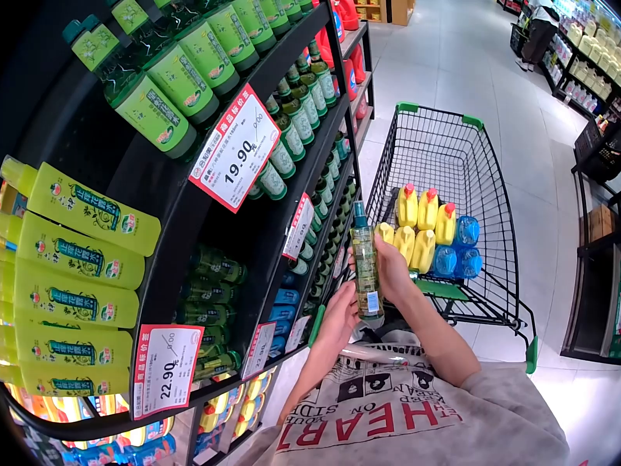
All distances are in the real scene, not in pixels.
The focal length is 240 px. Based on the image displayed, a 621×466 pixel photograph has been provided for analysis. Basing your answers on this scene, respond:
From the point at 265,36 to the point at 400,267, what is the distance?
0.434 m

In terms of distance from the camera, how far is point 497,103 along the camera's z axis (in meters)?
1.531

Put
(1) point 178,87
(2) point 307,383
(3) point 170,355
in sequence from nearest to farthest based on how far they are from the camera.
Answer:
(1) point 178,87, (3) point 170,355, (2) point 307,383

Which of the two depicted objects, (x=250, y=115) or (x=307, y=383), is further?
(x=307, y=383)

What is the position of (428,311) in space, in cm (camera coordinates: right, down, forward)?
(19.8, 13.2, 35.3)

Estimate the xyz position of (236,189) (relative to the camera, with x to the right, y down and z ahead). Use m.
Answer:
(-0.096, -0.056, 0.297)

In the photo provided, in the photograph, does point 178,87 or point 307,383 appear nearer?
point 178,87

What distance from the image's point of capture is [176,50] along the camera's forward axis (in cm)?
16.5

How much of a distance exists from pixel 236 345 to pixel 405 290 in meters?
0.377

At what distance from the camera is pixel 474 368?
0.281 m

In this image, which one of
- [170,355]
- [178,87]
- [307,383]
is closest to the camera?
[178,87]

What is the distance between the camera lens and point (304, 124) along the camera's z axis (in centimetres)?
50.6

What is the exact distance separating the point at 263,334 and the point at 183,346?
0.844ft

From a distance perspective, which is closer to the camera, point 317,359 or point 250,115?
point 250,115

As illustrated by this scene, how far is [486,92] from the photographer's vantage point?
5.258ft

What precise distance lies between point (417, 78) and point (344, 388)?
99.59 inches

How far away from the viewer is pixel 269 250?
0.519m

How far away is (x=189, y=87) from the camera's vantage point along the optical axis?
209 millimetres

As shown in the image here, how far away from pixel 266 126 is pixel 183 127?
12.0 centimetres

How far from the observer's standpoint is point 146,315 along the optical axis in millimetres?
194

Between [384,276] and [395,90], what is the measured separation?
6.934 feet

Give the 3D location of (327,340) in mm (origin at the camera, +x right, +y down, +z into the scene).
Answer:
(27, 181, 373)

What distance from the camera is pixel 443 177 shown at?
3.092ft
